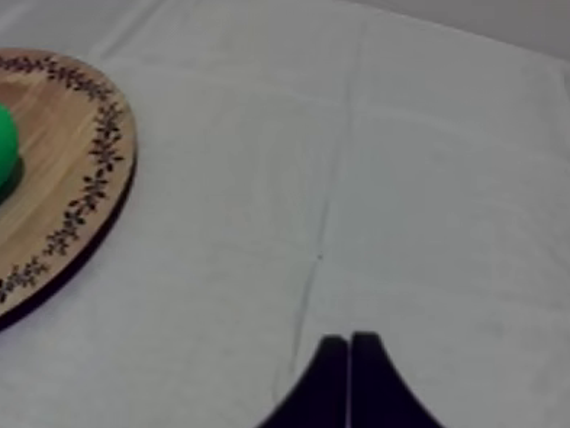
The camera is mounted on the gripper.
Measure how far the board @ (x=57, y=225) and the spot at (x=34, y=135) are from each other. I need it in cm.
10.0

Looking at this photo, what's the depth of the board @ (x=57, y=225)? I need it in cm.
32.4

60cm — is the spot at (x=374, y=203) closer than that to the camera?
Yes

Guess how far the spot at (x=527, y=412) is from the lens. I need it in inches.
11.1

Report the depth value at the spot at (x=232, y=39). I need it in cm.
51.5

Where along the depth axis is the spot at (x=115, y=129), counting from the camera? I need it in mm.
390

